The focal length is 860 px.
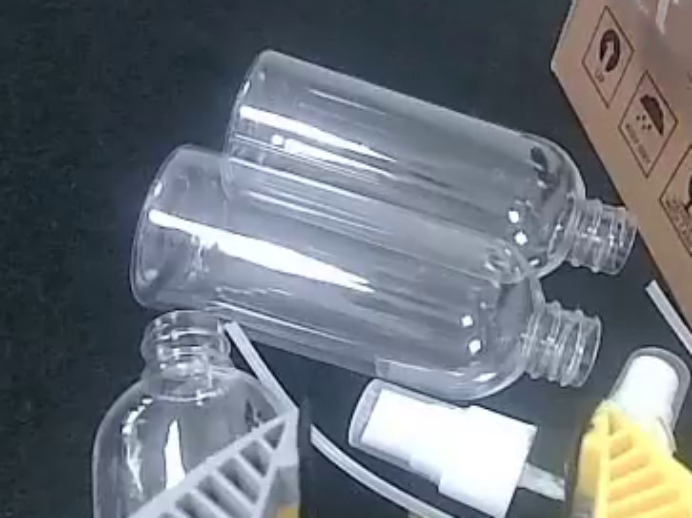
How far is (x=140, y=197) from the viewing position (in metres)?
0.27

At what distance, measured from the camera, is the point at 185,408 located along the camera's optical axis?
190 millimetres

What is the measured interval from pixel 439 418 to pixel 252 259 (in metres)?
0.06

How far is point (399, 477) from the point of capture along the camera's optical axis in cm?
20.9

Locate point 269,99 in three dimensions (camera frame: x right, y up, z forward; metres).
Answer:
(-0.020, 0.042, 0.237)

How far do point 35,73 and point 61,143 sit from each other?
0.04m

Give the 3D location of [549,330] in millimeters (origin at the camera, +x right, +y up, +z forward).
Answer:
(52, -18, 219)

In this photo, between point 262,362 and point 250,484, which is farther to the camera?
point 262,362

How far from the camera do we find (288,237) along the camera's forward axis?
222mm

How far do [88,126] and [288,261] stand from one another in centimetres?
10.7

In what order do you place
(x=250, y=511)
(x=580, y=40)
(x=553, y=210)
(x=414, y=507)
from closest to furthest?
(x=250, y=511) → (x=414, y=507) → (x=553, y=210) → (x=580, y=40)

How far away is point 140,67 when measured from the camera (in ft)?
1.02

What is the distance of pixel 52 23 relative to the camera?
1.052 feet

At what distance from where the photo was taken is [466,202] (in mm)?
238

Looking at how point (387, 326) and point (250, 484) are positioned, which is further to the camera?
point (387, 326)

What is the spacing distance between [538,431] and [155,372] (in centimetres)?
9.9

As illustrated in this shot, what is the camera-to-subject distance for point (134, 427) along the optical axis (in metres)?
0.19

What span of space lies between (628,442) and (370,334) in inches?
3.91

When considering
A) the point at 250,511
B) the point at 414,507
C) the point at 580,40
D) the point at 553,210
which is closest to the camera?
the point at 250,511

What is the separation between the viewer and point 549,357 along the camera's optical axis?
21.7 centimetres

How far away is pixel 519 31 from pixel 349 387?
18.9 centimetres

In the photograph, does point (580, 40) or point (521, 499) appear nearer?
point (521, 499)

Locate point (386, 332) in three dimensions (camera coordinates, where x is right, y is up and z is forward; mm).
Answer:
(10, -18, 213)
